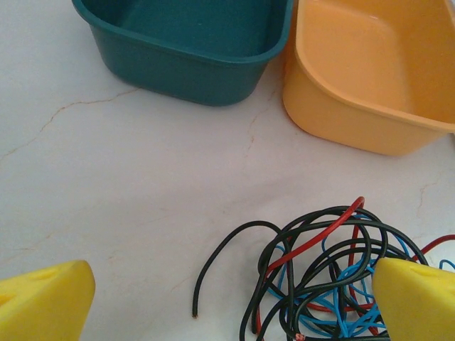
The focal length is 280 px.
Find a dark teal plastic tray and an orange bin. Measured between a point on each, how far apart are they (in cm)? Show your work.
Dark teal plastic tray: at (201, 51), depth: about 18.9 cm
Orange bin: at (370, 65), depth: about 31.8 cm
Difference in the image plane: about 18.6 cm
Depth difference = 31.8 - 18.9 = 12.9 cm
Total distance = sqrt(difference in the image plane^2 + depth difference^2) = sqrt(18.6^2 + 12.9^2) = 22.6 cm
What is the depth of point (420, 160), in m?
0.27
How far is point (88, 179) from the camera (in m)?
0.20
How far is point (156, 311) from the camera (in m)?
0.17
